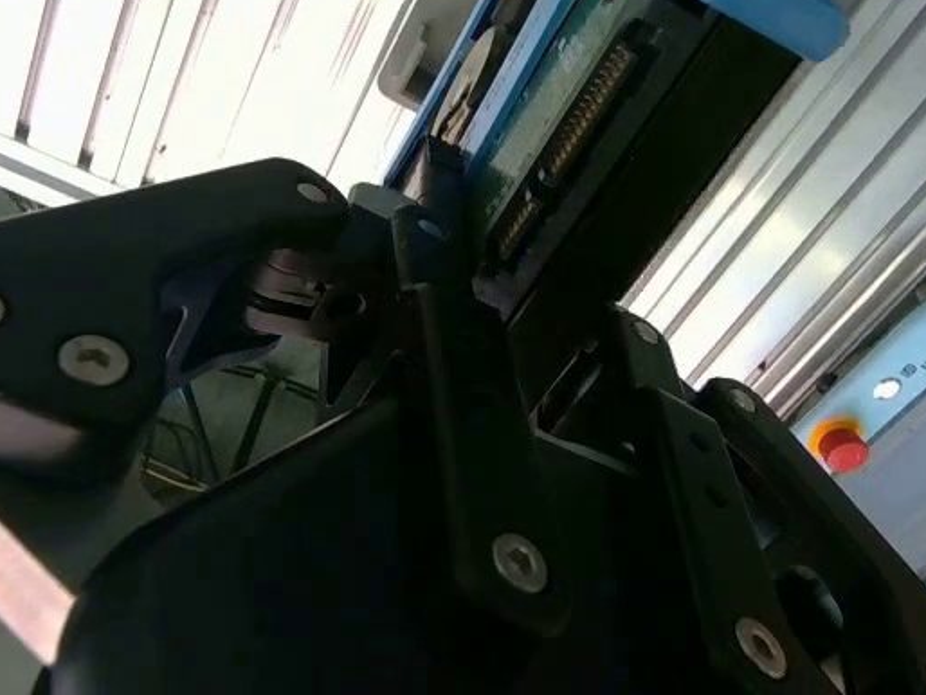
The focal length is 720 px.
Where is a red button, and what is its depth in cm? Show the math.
Location: (845, 452)
Opposite edges: (828, 433), (857, 467)
Size in the image = √((857 - 828)² + (467 - 433)²) = 45 px
Real size ≈ 3.1 cm
Distance = focal length × real size / size in the image = 720 × 3.1 / 45 = 49.6 cm
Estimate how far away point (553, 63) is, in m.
0.141
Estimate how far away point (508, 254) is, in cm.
12.6
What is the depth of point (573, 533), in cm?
8.1
